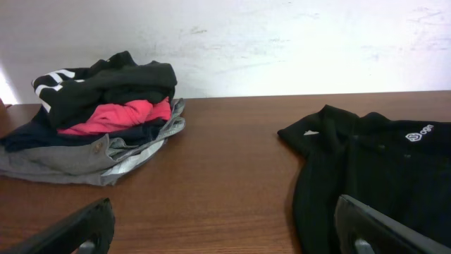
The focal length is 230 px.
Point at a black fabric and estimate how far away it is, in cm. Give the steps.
Position in the image: (118, 82)
Opposite edges: (43, 104), (172, 68)
Span in pixels = sqrt((172 - 43)**2 + (104 - 68)**2) = 134 px
True span ~ 21.6 cm
Depth = focal length * true span / span in pixels = 230 * 21.6 / 134 = 37.1 cm
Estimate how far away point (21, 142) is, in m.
0.366
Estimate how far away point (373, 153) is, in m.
0.388
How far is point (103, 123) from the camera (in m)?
0.368
